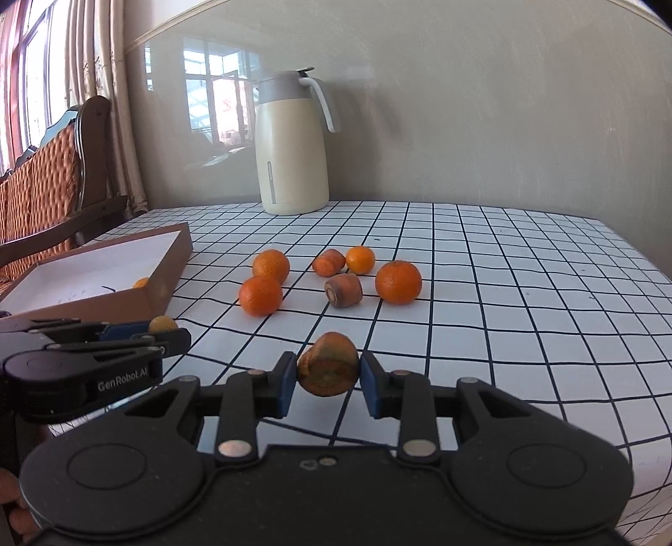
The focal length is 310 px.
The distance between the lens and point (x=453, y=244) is 40.0cm.
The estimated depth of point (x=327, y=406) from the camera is 18.6cm.
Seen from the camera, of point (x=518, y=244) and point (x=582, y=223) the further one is point (x=582, y=223).
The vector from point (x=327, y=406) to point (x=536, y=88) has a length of 66.5cm.
